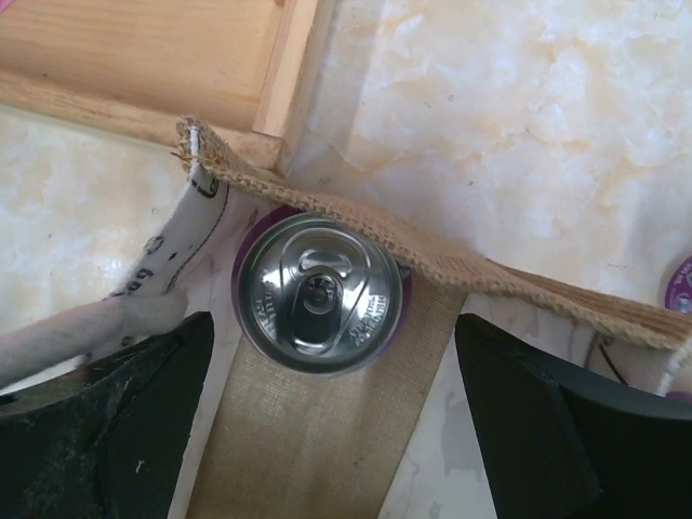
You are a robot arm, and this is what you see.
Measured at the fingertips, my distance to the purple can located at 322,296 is 0.6 inches.
